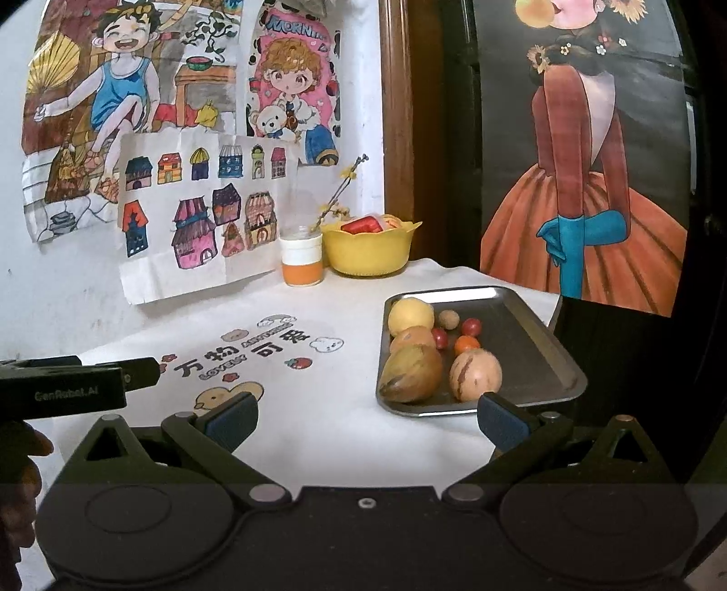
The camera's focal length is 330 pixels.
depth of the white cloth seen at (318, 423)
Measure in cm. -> 27.3cm
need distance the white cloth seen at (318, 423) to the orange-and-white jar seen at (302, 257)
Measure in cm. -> 38.9cm
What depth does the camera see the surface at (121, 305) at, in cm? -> 40.3cm
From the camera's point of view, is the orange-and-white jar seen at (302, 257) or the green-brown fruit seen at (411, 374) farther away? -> The orange-and-white jar
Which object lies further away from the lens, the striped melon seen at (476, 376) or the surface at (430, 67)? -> The surface at (430, 67)
